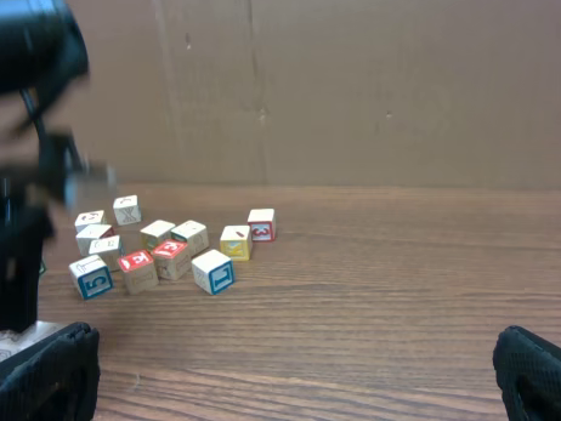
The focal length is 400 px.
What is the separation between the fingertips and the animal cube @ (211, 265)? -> 0.32 meters
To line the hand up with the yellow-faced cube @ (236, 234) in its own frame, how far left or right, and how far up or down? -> left by 0.08 meters / down by 0.15 meters
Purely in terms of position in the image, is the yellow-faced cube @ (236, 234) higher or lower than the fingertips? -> higher
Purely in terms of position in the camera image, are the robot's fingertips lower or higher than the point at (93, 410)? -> higher
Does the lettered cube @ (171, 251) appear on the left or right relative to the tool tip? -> left
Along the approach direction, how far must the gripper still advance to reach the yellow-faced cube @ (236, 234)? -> 0.32 meters
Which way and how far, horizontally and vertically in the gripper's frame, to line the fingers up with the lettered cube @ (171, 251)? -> left by 0.15 meters / down by 0.15 meters
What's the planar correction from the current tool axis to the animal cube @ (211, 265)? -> left by 0.10 meters / down by 0.15 meters
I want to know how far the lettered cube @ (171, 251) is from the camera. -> 0.42 meters
